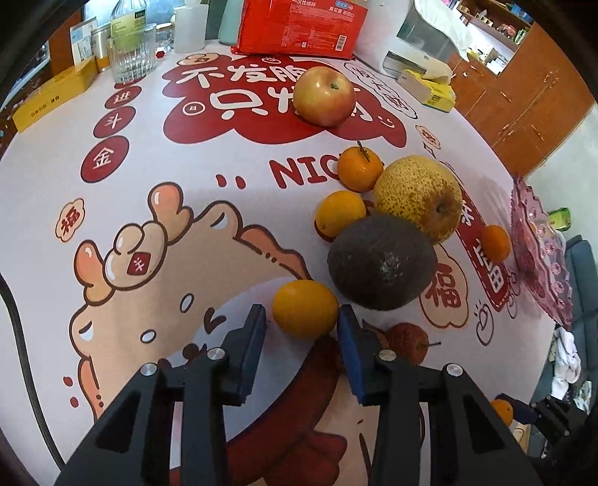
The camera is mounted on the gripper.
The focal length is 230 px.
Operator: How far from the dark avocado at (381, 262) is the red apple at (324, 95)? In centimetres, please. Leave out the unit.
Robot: 17.1
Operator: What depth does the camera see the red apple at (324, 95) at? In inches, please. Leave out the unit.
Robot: 7.1
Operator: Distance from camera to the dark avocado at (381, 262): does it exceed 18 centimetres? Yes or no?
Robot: no
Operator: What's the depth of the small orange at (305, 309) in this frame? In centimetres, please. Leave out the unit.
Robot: 10.6
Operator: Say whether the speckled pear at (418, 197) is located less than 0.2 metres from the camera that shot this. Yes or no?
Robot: yes
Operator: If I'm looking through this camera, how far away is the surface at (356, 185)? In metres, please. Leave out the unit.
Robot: 0.174
